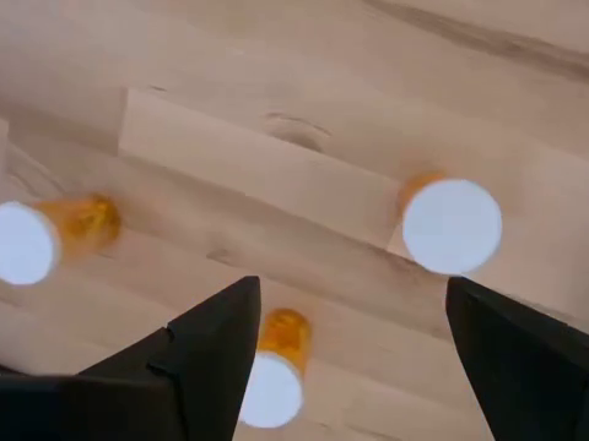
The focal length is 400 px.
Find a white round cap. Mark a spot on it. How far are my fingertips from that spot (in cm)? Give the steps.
Where the fingertips would meet: at (359, 292), depth: about 10.9 cm
White round cap: at (453, 212), depth: about 18.4 cm
Forward = object depth - fingertip depth = 18.4 - 10.9 = 7.5 cm
Right of the fingertips: about 5.1 cm
Down from the fingertips: about -2.4 cm
Straight-line distance = sqrt(forward^2 + right^2 + down^2) = sqrt(7.5^2 + 5.1^2 + (-2.4)^2) = 9.4 cm
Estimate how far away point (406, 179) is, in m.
0.25
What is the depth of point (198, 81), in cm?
24.8
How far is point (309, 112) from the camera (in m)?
0.24
